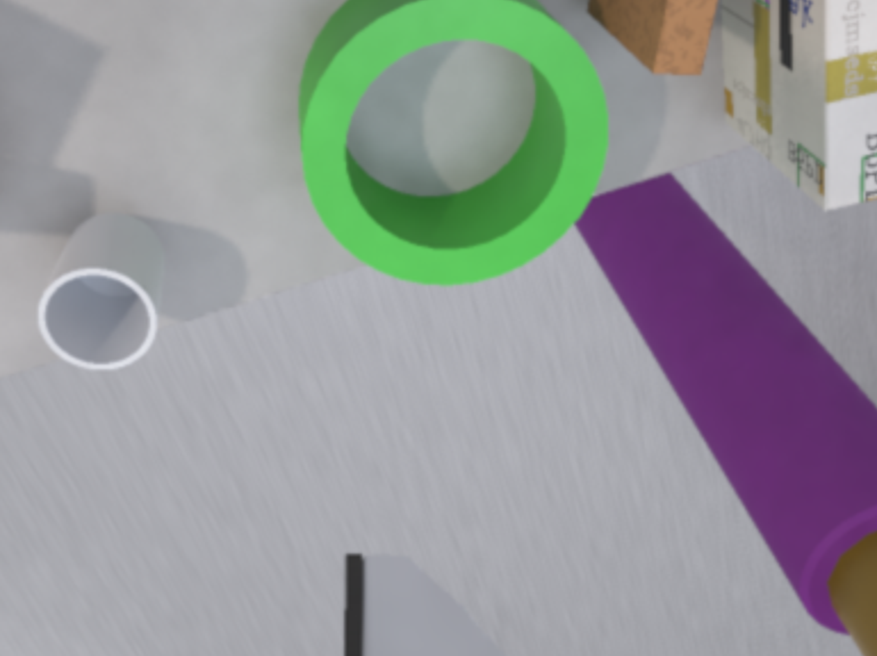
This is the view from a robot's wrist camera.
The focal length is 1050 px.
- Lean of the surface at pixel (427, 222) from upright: 0°
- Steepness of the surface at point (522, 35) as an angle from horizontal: 0°
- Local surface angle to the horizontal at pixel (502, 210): 90°
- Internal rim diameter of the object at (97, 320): 3.7 cm
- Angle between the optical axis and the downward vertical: 32°
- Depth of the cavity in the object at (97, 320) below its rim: 4.9 cm
